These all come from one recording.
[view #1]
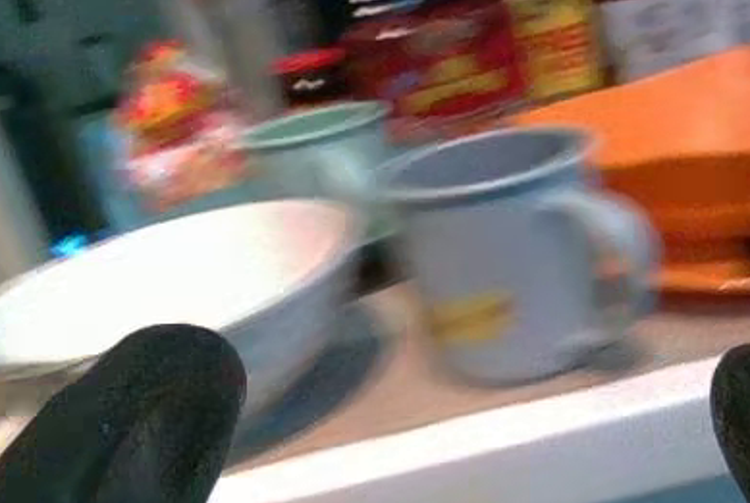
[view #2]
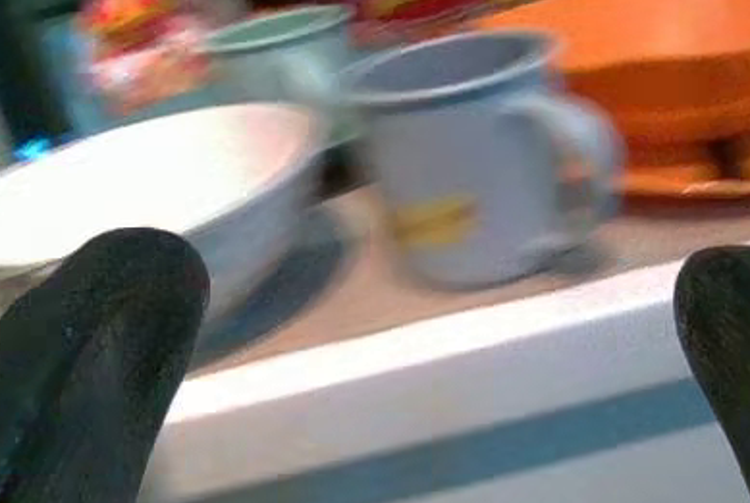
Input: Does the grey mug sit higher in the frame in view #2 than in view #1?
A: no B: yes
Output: B: yes
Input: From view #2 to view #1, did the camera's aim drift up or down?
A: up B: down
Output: A: up
